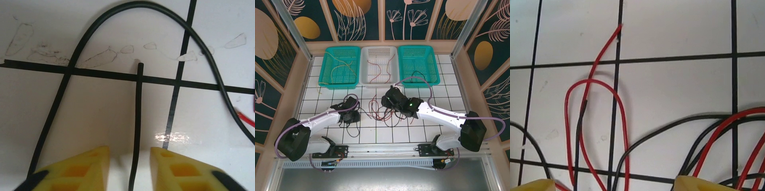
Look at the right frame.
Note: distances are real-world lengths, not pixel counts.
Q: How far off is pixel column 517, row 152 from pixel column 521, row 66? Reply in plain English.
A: The 3D distance between pixel column 521, row 66 and pixel column 517, row 152 comes to 9.3 cm.
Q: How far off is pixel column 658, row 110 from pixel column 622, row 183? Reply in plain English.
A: The 3D distance between pixel column 622, row 183 and pixel column 658, row 110 comes to 6.9 cm.
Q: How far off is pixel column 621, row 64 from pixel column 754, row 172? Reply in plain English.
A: The 3D distance between pixel column 754, row 172 and pixel column 621, row 64 comes to 13.7 cm.
